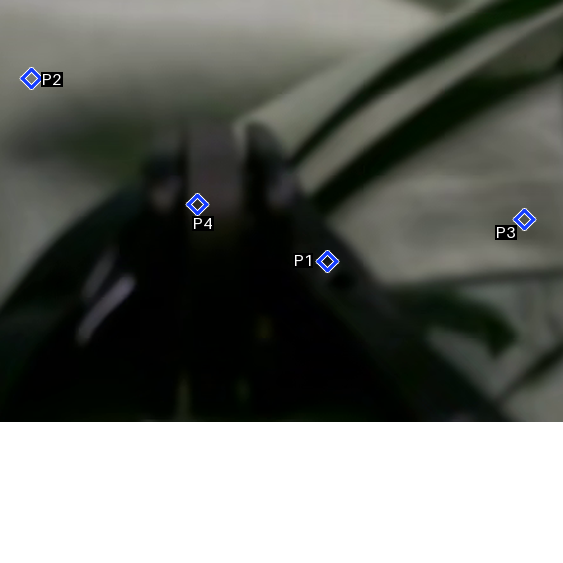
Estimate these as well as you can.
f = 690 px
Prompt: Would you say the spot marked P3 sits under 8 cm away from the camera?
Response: no

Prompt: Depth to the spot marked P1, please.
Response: 8.7 cm

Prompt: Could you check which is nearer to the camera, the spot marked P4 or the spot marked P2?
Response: the spot marked P4

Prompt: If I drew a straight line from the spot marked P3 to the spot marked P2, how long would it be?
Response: 11.7 cm

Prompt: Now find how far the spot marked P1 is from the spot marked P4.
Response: 2.2 cm

